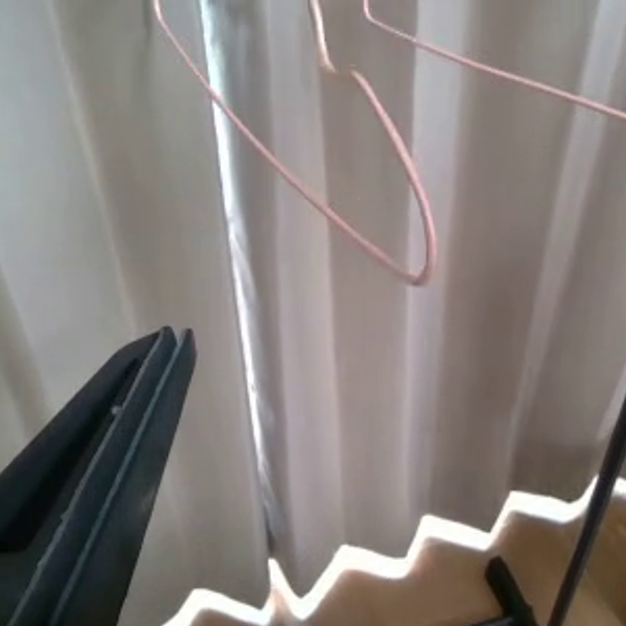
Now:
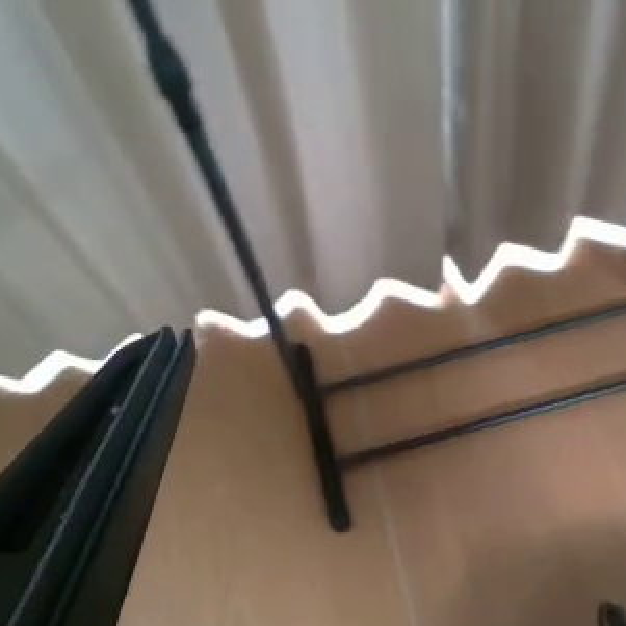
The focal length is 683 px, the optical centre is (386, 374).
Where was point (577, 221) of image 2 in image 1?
[424, 519]
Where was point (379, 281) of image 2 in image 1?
[194, 593]
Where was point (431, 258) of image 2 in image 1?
[253, 564]
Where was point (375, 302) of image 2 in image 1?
[188, 618]
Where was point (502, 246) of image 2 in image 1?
[340, 548]
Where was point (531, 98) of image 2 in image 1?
[355, 404]
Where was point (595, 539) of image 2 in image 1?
out of view
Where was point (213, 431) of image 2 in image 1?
out of view
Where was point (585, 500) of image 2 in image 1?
out of view
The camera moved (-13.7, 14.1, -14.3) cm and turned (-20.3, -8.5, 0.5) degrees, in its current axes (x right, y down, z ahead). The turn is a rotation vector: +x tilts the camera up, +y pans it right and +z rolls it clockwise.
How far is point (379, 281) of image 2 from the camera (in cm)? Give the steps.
In image 1: (194, 593)
Lens distortion: small
With the camera's turn undone = (194, 593) rotated by (20.3, 8.5, -0.5) degrees = (308, 342)
Parallax in x = 308 - 379 = -71 px
Pixels from centre = 308 - 386 = -78 px
Depth = (focal length · move right - pixels from centre · move ahead) / parallax = (683 · (-13.7) - (-78) · (-14.3)) / (-71) = (-9357.1 - 1115.4) / (-71) = -10472.5 / (-71) = 147.5 cm
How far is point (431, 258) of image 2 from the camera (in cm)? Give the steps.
In image 1: (253, 564)
Lens distortion: small
With the camera's turn undone = (253, 564) rotated by (20.3, 8.5, -0.5) degrees = (360, 316)
Parallax in x = 360 - 431 = -71 px
Pixels from centre = 360 - 386 = -26 px
Depth = (focal length · move right - pixels from centre · move ahead) / parallax = (683 · (-13.7) - (-26) · (-14.3)) / (-71) = (-9357.1 - 371.8) / (-71) = -9728.9 / (-71) = 137.0 cm
